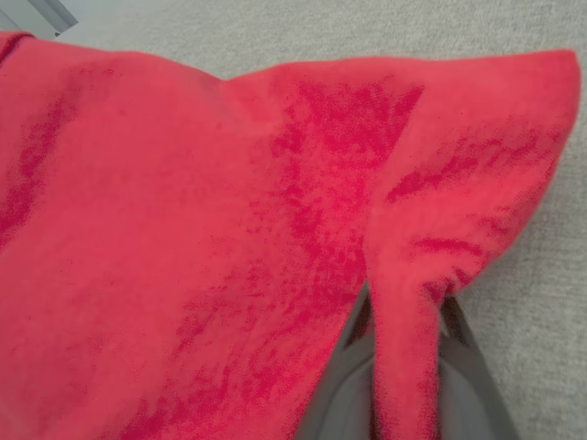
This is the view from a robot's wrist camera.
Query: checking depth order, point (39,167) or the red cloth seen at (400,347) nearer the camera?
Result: The red cloth seen at (400,347).
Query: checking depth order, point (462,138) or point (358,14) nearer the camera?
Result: Point (462,138).
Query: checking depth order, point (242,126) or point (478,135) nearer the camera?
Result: Point (478,135).
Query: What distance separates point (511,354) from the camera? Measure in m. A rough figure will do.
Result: 0.09 m.
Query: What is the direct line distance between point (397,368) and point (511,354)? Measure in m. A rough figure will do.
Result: 0.04 m.
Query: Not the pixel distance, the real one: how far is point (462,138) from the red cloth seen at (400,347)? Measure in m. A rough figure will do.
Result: 0.04 m.
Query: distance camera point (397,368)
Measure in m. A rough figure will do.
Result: 0.07 m.
